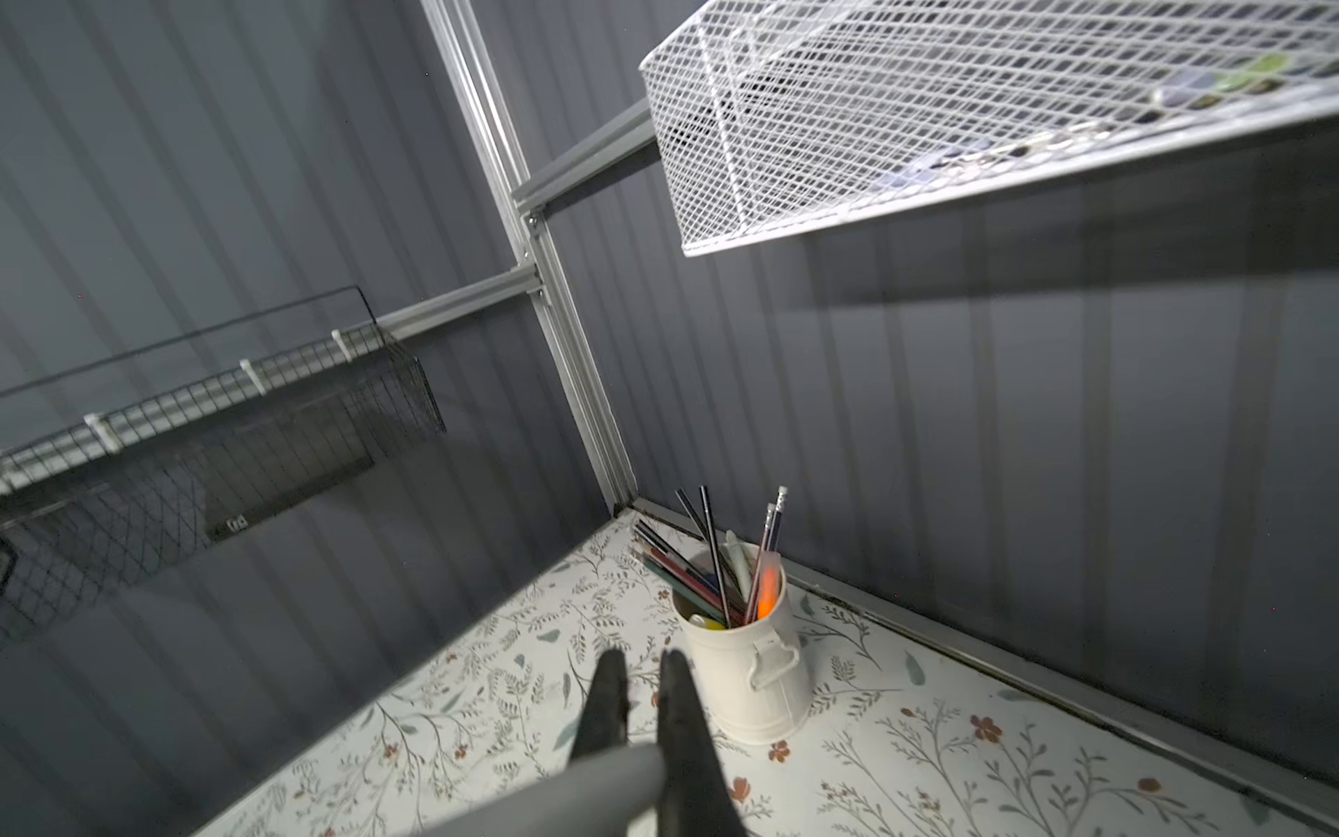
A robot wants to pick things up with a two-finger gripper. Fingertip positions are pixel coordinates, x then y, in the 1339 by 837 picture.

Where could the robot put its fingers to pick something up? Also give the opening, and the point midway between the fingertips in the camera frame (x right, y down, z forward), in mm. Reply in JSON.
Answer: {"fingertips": [[630, 557], [729, 524]], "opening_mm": 88, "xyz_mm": [26, 103, 398]}

